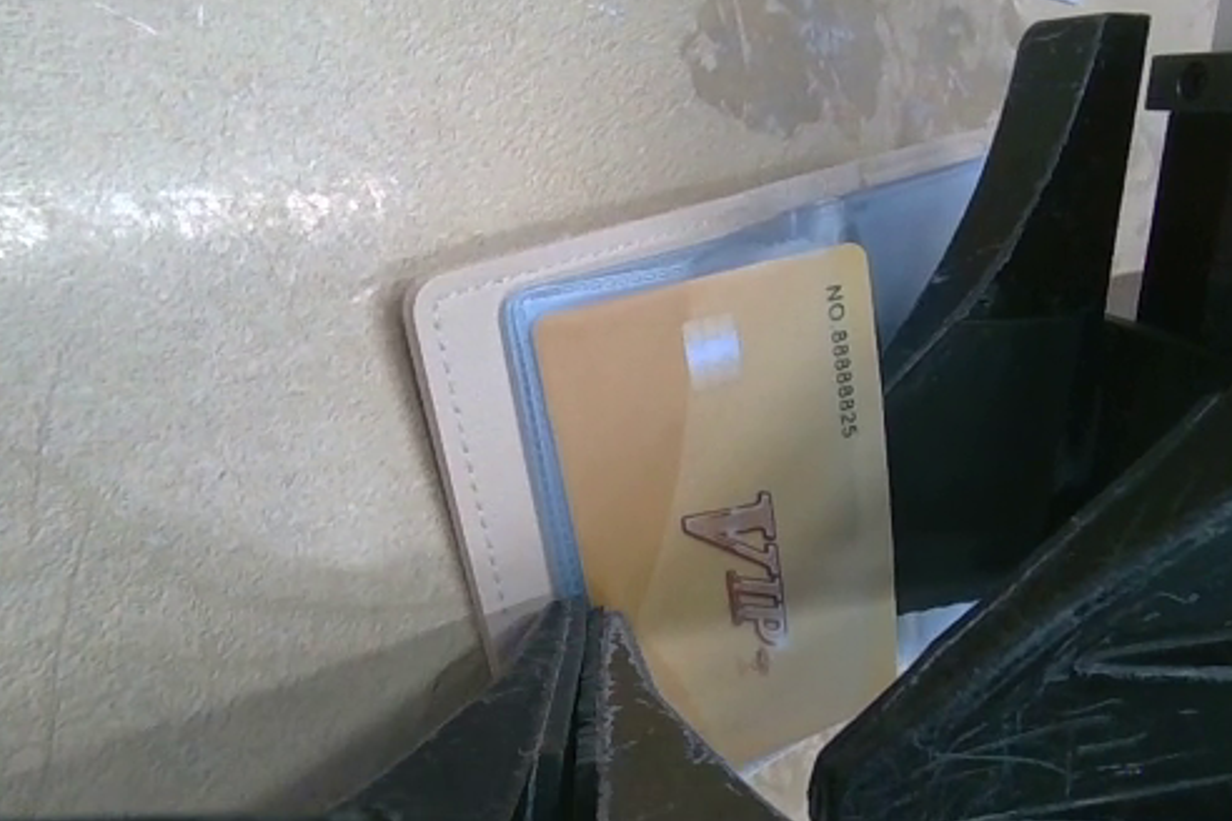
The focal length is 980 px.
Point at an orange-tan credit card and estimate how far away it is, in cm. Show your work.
Position in the image: (714, 411)
Edge pixels: (579, 553), (886, 483)
Size in pixels = √((886 - 579)² + (553 - 483)²) = 315 px
True size ≈ 5.2 cm
Distance from the camera = focal length × true size / size in pixels = 980 × 5.2 / 315 = 16.2 cm
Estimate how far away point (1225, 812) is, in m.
0.12
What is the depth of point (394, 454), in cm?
13.2
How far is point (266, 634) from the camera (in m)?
0.12
